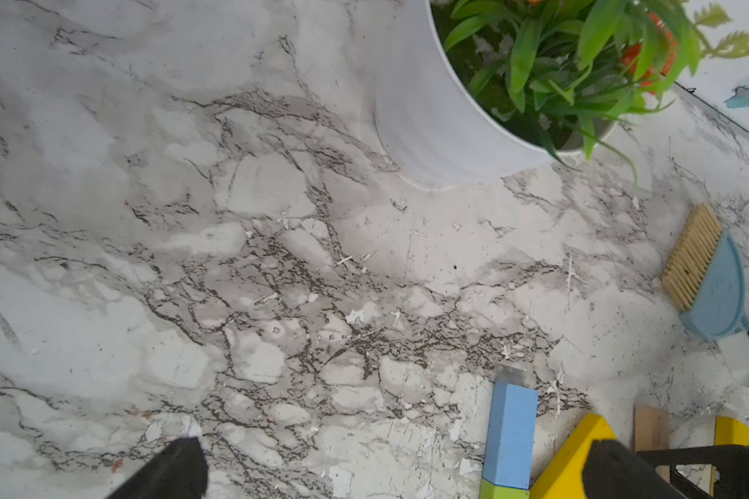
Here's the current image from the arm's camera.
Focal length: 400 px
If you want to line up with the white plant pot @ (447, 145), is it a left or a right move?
right
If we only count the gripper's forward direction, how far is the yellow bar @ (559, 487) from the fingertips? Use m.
0.112
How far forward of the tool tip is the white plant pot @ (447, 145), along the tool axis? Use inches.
5.8
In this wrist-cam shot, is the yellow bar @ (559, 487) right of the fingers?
Yes.
